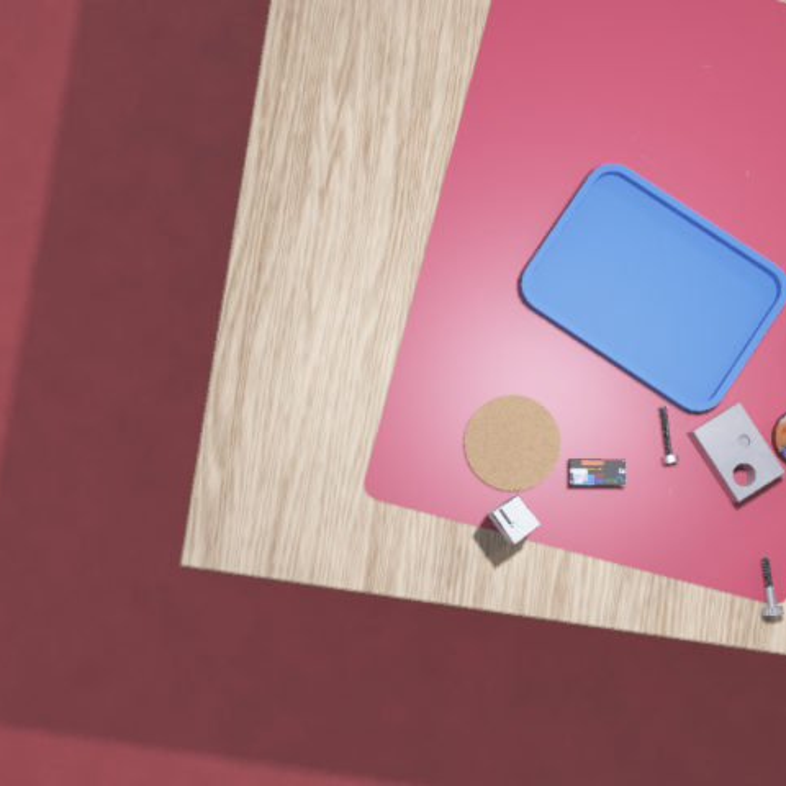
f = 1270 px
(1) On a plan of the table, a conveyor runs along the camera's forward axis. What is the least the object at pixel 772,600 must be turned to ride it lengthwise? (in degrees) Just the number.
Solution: 5
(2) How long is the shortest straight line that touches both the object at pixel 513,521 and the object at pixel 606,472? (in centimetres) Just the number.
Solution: 4.8
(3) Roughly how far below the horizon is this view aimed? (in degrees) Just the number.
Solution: 84
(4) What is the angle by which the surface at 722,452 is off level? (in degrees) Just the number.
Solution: 0
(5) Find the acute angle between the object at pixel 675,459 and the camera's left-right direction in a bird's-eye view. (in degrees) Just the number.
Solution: 83
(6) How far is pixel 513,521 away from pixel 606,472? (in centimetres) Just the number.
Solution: 11.4
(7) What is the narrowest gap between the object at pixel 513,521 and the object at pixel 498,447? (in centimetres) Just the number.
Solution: 0.5
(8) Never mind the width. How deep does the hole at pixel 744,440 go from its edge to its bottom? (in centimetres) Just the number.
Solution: 0.6
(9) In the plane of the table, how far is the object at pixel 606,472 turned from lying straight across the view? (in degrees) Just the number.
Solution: 1
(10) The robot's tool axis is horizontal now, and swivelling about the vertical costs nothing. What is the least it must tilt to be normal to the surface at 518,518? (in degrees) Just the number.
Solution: 90
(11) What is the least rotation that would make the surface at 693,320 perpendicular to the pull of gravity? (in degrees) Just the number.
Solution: 0
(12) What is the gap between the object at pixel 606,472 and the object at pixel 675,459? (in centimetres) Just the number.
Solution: 3.4
